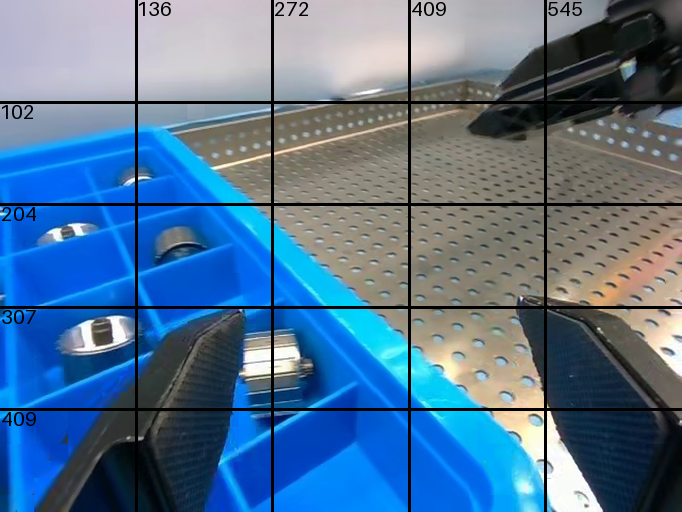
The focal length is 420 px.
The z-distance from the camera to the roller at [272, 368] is 0.176 m.
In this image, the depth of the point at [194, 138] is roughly 0.465 m.
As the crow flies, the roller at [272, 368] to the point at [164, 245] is 0.113 m.
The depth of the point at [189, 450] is 0.070 m.
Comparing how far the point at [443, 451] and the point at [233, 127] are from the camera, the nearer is the point at [443, 451].
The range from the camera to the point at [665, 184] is 0.450 m.
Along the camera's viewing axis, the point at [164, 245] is 0.243 m out.
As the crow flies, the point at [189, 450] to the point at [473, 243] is 0.322 m.
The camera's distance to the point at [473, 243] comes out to 0.358 m.
